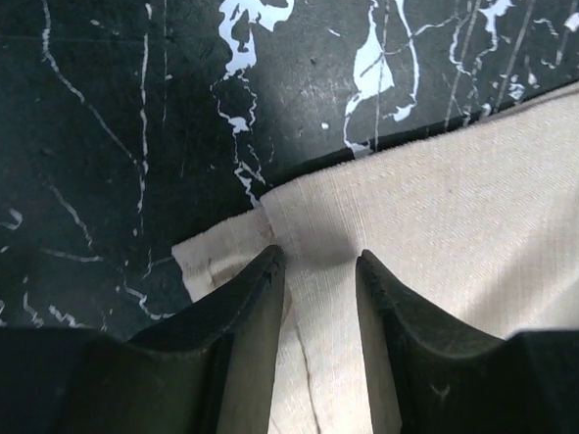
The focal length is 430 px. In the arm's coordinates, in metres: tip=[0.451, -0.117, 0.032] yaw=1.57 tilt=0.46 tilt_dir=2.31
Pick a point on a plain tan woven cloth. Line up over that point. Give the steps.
Plain tan woven cloth: pixel (520, 214)
Spot straight below the gripper: (308, 235)
Gap right in the image: about 0.098 m
Gap up in the image: about -0.010 m (measured parallel to the ground, though from here the point appears above the landing spot)
Image right, in the arm's axes = (cos(yaw), sin(yaw)) = (cos(1.57), sin(1.57)) = (0.001, 1.000)
Image up, in the arm's axes = (-sin(yaw), cos(yaw)) = (-1.000, 0.001)
Move = gap right * image right + gap up * image up = 0.098 * (0.001, 1.000) + (-0.010) * (-1.000, 0.001) = (0.010, 0.098) m
New position = tip + move = (0.451, -0.117) + (0.010, 0.098) = (0.461, -0.019) m
Length of the move = sqrt(0.010^2 + 0.098^2) = 0.099 m
Lined up before moving (within 0.02 m)? 0.099 >= 0.02, so no
